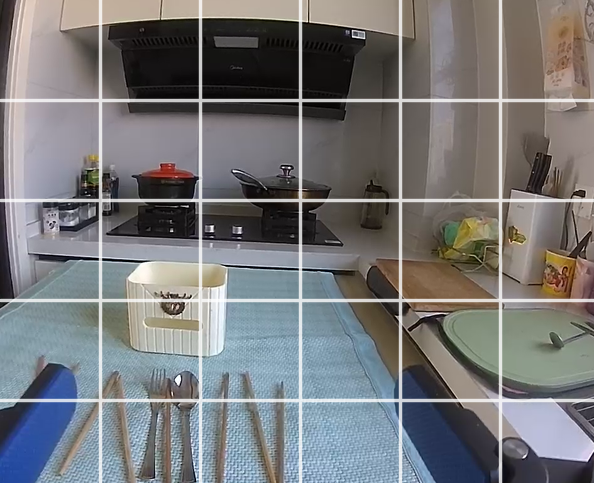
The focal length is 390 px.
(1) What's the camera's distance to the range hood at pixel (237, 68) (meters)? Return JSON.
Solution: {"result_m": 1.348}
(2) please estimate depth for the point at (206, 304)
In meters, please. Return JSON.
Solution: {"result_m": 0.589}
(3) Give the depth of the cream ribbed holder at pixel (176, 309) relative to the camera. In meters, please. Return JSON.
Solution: {"result_m": 0.584}
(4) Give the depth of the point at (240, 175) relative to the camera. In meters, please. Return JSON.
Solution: {"result_m": 1.077}
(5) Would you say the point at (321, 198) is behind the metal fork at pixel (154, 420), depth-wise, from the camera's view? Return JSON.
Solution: {"result": true}
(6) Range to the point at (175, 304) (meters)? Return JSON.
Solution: {"result_m": 0.581}
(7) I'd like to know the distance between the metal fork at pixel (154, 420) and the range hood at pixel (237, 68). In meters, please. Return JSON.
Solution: {"result_m": 1.276}
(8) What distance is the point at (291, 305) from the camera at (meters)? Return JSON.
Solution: {"result_m": 0.867}
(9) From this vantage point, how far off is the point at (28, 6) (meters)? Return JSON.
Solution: {"result_m": 0.796}
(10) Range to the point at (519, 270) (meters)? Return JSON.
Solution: {"result_m": 0.968}
